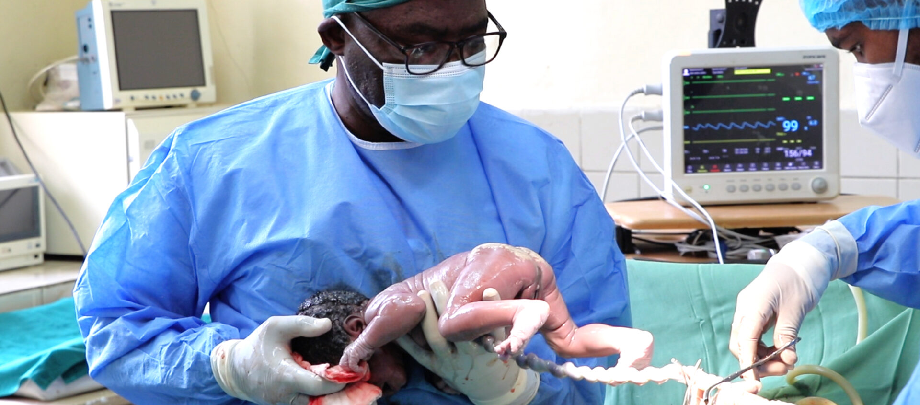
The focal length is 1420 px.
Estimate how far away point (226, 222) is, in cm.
161.9
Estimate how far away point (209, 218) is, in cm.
161.5
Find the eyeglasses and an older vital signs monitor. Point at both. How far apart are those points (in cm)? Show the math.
Eyeglasses: pixel (446, 48), depth ~ 162.1 cm
Older vital signs monitor: pixel (752, 125), depth ~ 221.9 cm
Gap in the image plane ~ 47.6 cm
Depth gap = 221.9 - 162.1 = 59.8 cm
Total distance = sqrt(gap in the image plane**2 + depth gap**2) = sqrt(47.6**2 + 59.8**2) = 76.4 cm
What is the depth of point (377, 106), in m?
1.645
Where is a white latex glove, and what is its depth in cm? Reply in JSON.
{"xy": [778, 306], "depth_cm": 164.6}
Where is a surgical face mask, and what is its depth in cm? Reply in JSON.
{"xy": [425, 98], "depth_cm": 162.4}
